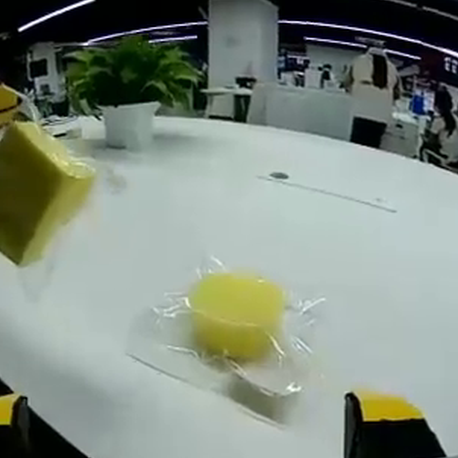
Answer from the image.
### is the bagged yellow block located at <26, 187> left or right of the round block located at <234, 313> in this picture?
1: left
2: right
1: left

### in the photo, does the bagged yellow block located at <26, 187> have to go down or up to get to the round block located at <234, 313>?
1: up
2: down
2: down

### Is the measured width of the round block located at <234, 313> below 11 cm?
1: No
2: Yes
2: Yes

